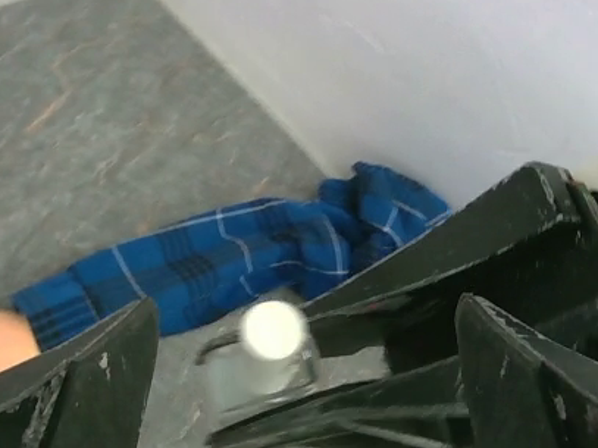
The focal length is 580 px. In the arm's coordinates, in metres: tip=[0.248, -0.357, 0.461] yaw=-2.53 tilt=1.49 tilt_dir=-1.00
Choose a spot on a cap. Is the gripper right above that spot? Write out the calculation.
Cap: pixel (272, 328)
Spot straight below the gripper: (307, 311)
Error right in the image ≈ -0.008 m
Error up in the image ≈ -0.006 m
Image right, in the arm's axes = (cos(yaw), sin(yaw)) = (cos(-2.53), sin(-2.53)) = (-0.819, -0.574)
Image up, in the arm's axes = (-sin(yaw), cos(yaw)) = (0.574, -0.819)
Move = error right × image right + error up × image up = -0.008 × (-0.819, -0.574) + (-0.006) × (0.574, -0.819) = (0.003, 0.010) m
Target = tip + move = (0.248, -0.357) + (0.003, 0.010) = (0.251, -0.347) m
Distance to move = √(0.003² + 0.010²) = 0.010 m
Lined up (within 0.02 m)? 0.010 < 0.02, so yes
